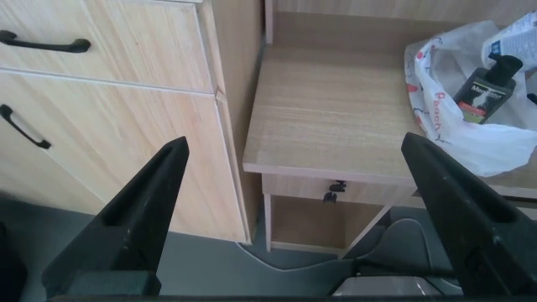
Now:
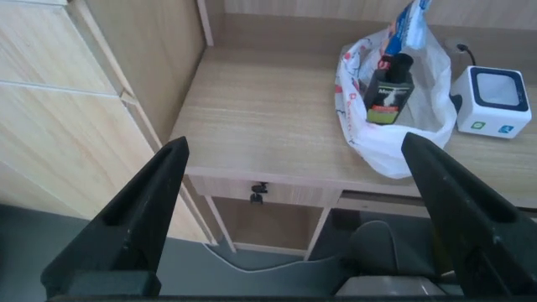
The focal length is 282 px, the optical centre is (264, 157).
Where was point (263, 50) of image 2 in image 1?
[323, 49]
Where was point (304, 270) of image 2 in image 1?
[340, 269]
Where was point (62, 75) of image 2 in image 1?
[161, 74]
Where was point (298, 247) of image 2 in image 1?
[335, 245]
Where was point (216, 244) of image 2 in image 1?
[249, 243]
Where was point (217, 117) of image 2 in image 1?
[292, 116]
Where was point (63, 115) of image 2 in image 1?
[144, 114]
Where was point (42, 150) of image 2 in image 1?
[104, 149]
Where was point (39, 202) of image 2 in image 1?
[74, 202]
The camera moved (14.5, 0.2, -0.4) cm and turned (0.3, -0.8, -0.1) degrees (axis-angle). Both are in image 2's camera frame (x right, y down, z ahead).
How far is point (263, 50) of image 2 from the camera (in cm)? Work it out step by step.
In image 1: (323, 49)
Lens distortion: small
With the camera's turn undone = (323, 49) rotated by (-0.3, 0.8, 0.1) degrees = (327, 50)
Shift in x = 327 - 263 = 64 px
Pixels from centre = 327 - 264 = 63 px
Depth = (focal length * move right - pixels from centre * move ahead) / shift = (282 * 14.5 - 63 * (-0.4)) / 64 = (4089 - (-25.2)) / 64 = 4114.2 / 64 = 64.3 cm
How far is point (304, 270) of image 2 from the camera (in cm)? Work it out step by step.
In image 1: (340, 269)
Lens distortion: small
With the camera's turn undone = (340, 269) rotated by (-0.3, 0.8, 0.1) degrees = (344, 271)
Shift in x = 344 - 304 = 40 px
Pixels from centre = 344 - 264 = 80 px
Depth = (focal length * move right - pixels from centre * move ahead) / shift = (282 * 14.5 - 80 * (-0.4)) / 40 = (4089 - (-32)) / 40 = 4121 / 40 = 103.0 cm
